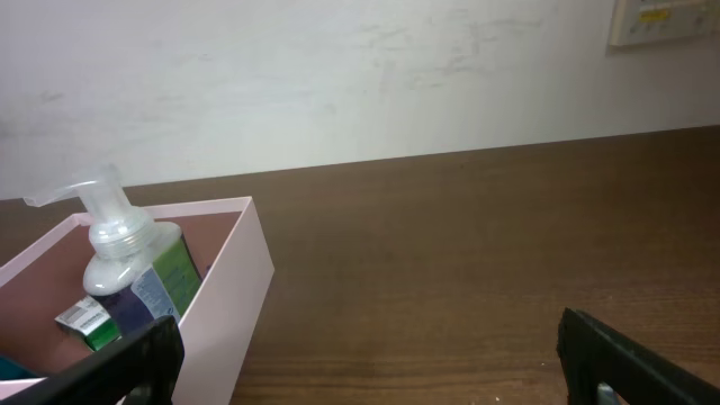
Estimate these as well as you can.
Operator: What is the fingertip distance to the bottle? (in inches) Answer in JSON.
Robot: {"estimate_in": 8.8}
